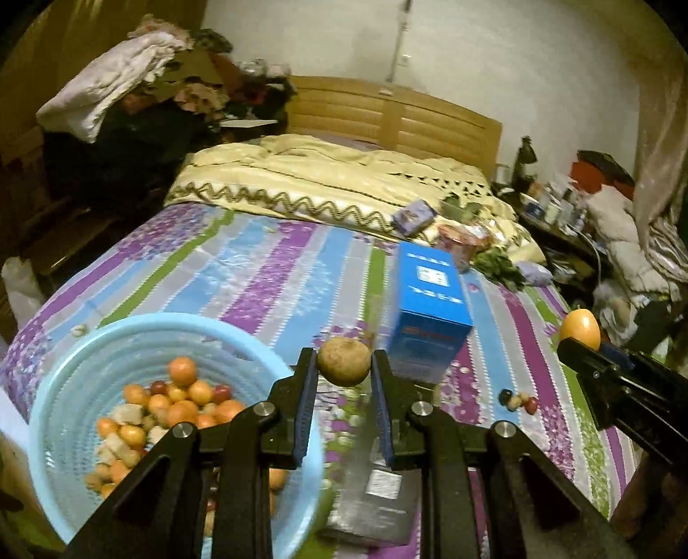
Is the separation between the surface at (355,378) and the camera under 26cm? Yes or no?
yes
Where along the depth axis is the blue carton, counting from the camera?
26.9cm
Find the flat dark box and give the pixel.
(375,495)
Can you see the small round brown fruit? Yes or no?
yes
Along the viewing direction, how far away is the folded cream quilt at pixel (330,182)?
97.6cm
